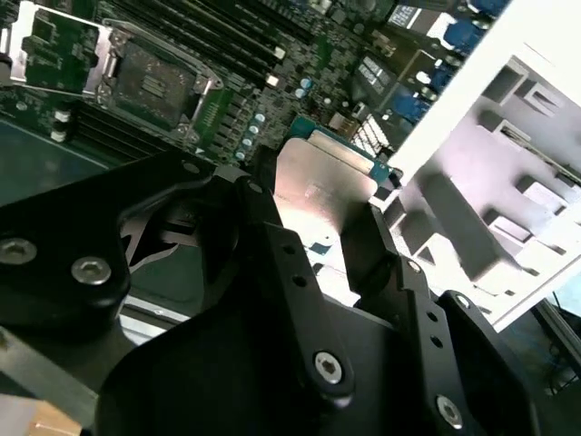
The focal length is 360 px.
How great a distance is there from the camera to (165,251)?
0.104m

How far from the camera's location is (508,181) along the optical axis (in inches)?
14.65

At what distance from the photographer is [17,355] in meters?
0.059

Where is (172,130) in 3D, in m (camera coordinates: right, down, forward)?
(-0.106, -0.078, 0.327)

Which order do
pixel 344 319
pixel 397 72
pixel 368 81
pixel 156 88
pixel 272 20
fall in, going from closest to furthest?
pixel 344 319
pixel 397 72
pixel 368 81
pixel 272 20
pixel 156 88

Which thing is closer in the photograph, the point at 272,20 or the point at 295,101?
the point at 272,20

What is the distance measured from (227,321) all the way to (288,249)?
0.024 meters

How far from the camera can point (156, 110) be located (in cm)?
31.7

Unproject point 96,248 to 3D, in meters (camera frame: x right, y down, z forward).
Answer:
(-0.037, 0.006, 0.068)

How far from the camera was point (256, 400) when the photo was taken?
0.060 metres

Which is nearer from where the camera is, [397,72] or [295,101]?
[397,72]

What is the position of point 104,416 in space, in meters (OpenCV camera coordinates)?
(-0.027, 0.029, 0.051)

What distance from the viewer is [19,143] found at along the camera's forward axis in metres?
0.309

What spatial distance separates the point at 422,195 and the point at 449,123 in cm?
22.2

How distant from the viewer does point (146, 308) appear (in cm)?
24.2

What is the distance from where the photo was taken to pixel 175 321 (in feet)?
0.810

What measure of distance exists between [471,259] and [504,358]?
20.1cm

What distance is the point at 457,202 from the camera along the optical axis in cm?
32.9

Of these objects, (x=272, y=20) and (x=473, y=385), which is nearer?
(x=473, y=385)

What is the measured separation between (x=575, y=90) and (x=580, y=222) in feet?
0.549

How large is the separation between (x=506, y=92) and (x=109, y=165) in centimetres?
35.7

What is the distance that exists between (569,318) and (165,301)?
6.494 feet

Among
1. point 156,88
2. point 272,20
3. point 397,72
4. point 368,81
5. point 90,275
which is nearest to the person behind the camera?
point 90,275
